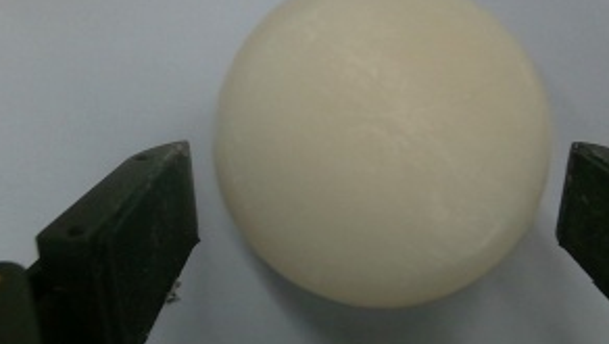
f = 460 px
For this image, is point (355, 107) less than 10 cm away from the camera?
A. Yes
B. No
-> A
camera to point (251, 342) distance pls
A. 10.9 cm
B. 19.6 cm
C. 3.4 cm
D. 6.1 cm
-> A
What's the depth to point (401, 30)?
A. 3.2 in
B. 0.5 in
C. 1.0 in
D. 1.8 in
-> A
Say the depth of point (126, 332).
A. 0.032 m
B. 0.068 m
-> B
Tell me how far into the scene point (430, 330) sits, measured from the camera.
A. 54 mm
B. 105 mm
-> B
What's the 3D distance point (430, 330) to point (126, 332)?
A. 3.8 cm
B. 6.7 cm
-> B
